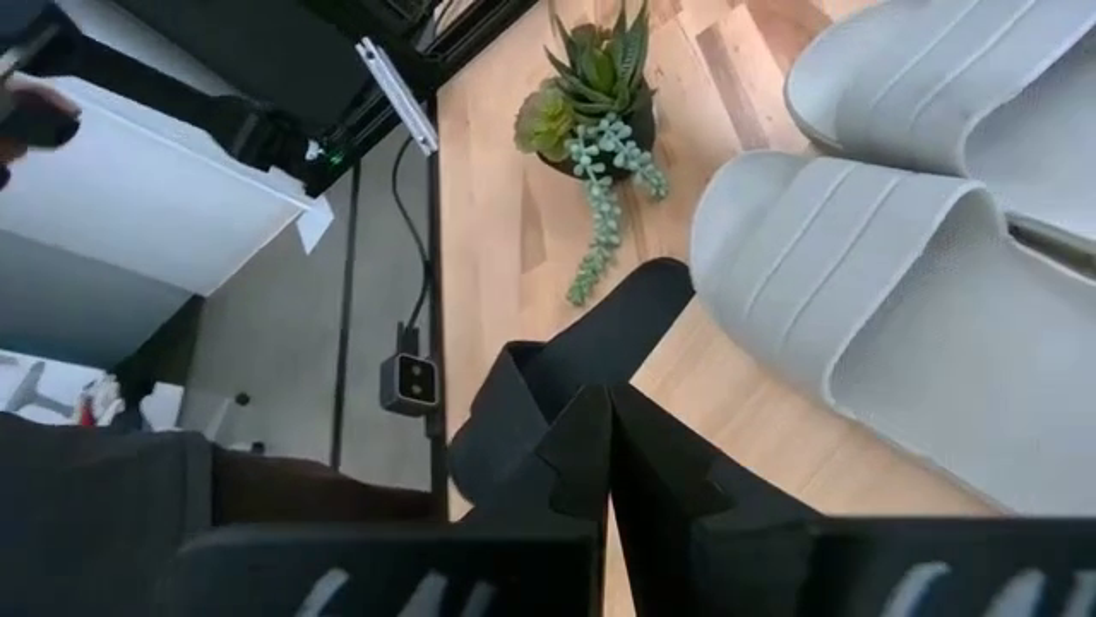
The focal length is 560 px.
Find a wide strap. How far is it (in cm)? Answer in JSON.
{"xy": [797, 290], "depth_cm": 22.8}
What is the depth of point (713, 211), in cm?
29.7
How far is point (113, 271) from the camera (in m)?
3.468
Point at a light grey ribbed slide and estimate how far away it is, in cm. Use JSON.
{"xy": [869, 281], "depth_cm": 20.6}
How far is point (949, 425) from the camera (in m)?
0.209
